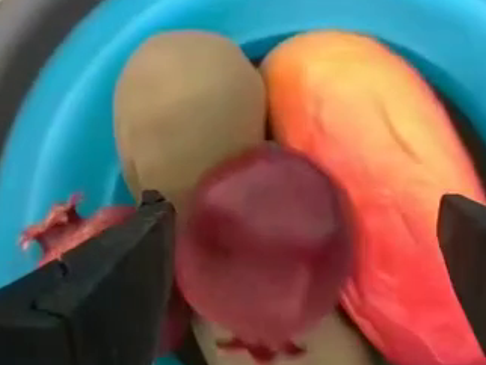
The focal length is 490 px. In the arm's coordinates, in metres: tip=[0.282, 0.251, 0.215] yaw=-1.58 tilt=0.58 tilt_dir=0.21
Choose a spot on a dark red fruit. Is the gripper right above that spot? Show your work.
Dark red fruit: pixel (264, 234)
Where the gripper would land: (306, 212)
Offset right in the picture: about -0.009 m
Offset up in the picture: about -0.005 m
Picture right, in the arm's axes = (cos(yaw), sin(yaw)) = (cos(-1.58), sin(-1.58)) = (-0.009, -1.000)
Picture up, in the arm's axes = (-sin(yaw), cos(yaw)) = (1.000, -0.009)
Move = offset right * picture right + offset up * picture up = -0.009 * (-0.009, -1.000) + (-0.005) * (1.000, -0.009) = (-0.005, 0.009) m
New position = tip + move = (0.282, 0.251) + (-0.005, 0.009) = (0.277, 0.260) m
Distance to move = sqrt((-0.005)^2 + 0.009^2) = 0.010 m
Lined up (within 0.02 m)? 0.010 < 0.02, so yes
